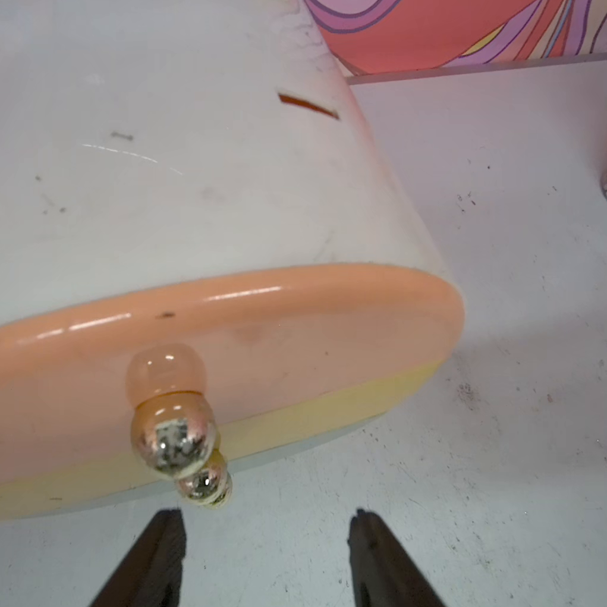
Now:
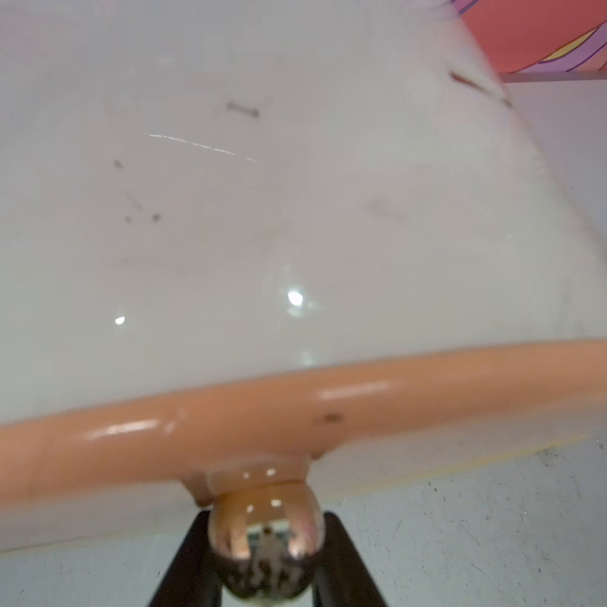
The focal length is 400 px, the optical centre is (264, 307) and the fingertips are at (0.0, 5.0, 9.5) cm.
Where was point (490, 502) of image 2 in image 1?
[424, 445]
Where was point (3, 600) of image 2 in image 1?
out of view
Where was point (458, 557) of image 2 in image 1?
[398, 494]
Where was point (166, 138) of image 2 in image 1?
[71, 155]
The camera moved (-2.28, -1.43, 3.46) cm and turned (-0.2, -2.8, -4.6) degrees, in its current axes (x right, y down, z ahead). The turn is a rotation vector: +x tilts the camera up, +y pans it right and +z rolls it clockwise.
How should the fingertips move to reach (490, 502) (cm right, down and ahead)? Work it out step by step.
Match in image 1: (424, 445)
Lens distortion: small
With the camera's turn undone = (424, 445) rotated by (0.2, 2.8, 4.6) degrees = (435, 460)
Shift in x = 435 - 490 = -55 px
Pixels from centre = 435 - 264 = 171 px
Depth = (focal length * move right - pixels from centre * move ahead) / shift = (400 * (-2.28) - 171 * 3.46) / (-55) = (-912 - 591.66) / (-55) = -1503.66 / (-55) = 27.3 cm
Right of the camera ≈ 15.4 cm
Down from the camera ≈ 12.5 cm
Offset = (right, down, depth) - fingertips = (15.4, 12.5, 27.3) - (0.0, 5.0, 9.5) = (15.4, 7.5, 17.8) cm
Between the fingers? no
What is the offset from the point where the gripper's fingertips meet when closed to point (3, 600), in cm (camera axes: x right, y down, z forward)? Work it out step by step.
Match in image 1: out of view, so can't triangulate
Depth by eye ≈ 24.5 cm
Right of the camera ≈ -16.0 cm
Down from the camera ≈ 16.8 cm
Offset = (right, down, depth) - fingertips = (-16.0, 16.8, 24.5) - (0.0, 5.0, 9.5) = (-16.0, 11.8, 15.0) cm
Between the fingers? no
